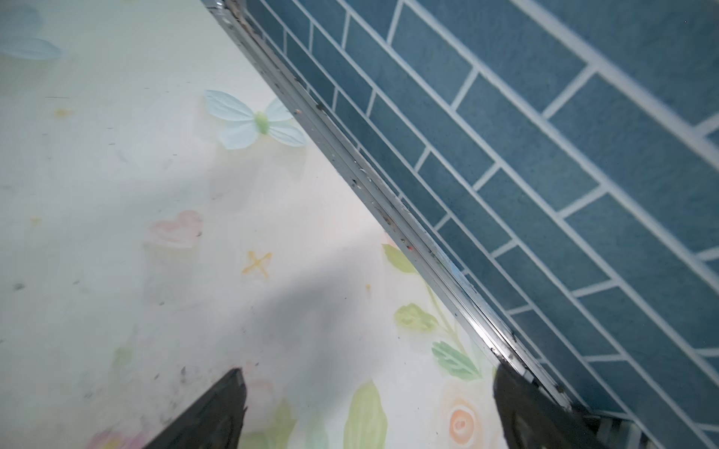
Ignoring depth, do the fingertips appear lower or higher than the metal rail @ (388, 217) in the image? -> lower
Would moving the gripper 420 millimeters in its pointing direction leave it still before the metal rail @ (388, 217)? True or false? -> false
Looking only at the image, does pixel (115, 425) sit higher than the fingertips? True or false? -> false
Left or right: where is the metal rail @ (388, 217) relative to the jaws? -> right
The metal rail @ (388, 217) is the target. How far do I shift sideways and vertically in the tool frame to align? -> 30 millimeters to the right / 30 millimeters down
